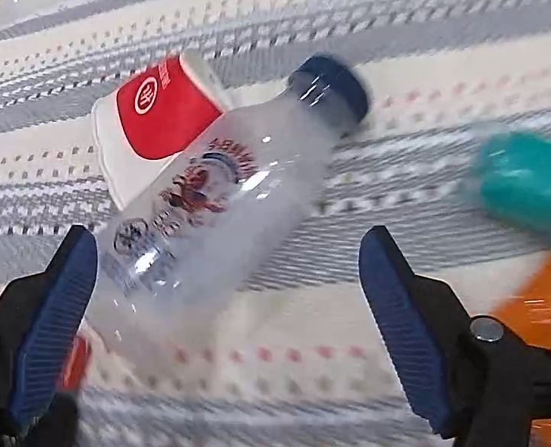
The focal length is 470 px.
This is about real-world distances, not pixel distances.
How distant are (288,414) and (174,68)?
0.171 metres

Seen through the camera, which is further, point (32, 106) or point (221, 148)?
point (32, 106)

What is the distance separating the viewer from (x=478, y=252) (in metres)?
0.192

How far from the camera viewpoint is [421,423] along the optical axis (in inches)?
6.64

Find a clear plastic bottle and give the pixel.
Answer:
[218, 190]

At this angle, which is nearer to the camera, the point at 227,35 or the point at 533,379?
the point at 533,379

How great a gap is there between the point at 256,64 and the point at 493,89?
0.144 m

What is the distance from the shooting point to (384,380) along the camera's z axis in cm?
18.1

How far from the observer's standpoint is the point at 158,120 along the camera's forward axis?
0.225 meters

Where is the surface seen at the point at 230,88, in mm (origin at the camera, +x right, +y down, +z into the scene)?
(-27, -82, 274)

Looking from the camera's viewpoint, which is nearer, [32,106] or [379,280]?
[379,280]

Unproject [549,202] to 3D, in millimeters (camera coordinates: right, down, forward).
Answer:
(112, -3, 168)

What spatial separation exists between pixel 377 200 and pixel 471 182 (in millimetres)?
46

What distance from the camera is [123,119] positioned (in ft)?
0.781

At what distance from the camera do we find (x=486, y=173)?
182mm

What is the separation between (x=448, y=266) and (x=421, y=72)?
11.2 centimetres

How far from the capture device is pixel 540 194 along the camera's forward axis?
0.558 ft

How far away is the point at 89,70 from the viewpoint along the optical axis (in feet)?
1.063
